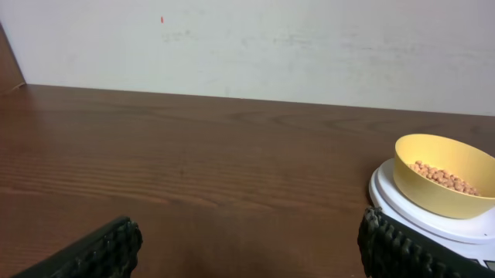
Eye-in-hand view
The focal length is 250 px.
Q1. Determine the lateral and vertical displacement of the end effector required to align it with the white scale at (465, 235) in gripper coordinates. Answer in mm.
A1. right by 225 millimetres, down by 131 millimetres

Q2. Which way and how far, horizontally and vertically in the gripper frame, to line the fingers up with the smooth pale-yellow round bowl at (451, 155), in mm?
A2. right by 266 millimetres, down by 91 millimetres

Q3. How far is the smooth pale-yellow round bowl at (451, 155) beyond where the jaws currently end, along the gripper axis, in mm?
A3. about 216 millimetres

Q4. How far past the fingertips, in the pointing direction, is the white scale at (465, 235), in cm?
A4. about 11.9 centimetres

